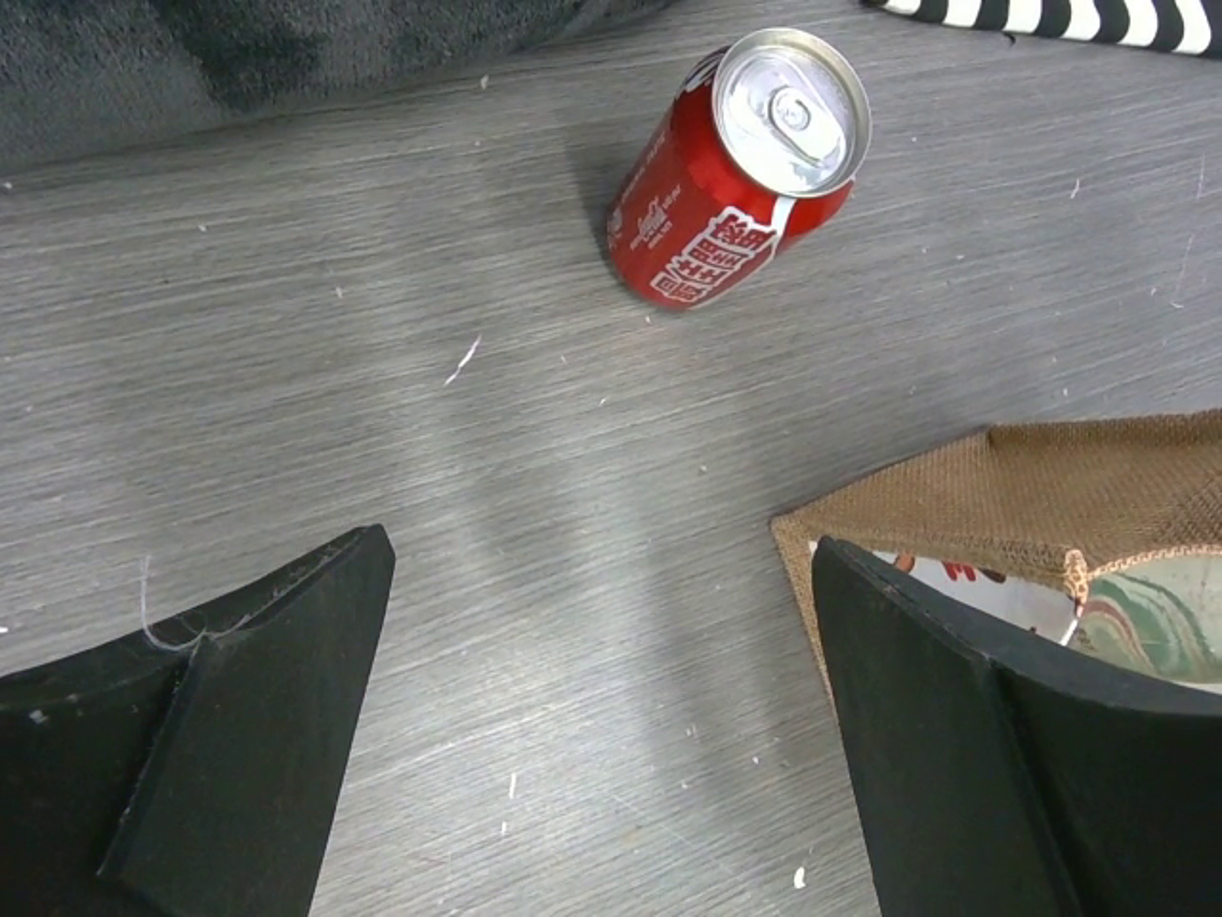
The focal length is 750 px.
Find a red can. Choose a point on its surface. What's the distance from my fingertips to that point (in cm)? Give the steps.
Where the fingertips would meet: at (600, 546), depth ≈ 14.9 cm
Red can: at (736, 174), depth ≈ 22.6 cm
Ahead = object depth - fingertip depth = 22.6 - 14.9 = 7.7 cm
Right of the fingertips ≈ 4.0 cm
Down from the fingertips ≈ -10.4 cm
Distance = √(ahead² + right² + down²) = √(7.7² + 4.0² + (-10.4)²) = 13.5 cm
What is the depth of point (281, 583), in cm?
11.0
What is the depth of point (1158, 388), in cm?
40.5
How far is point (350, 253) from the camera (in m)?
0.302
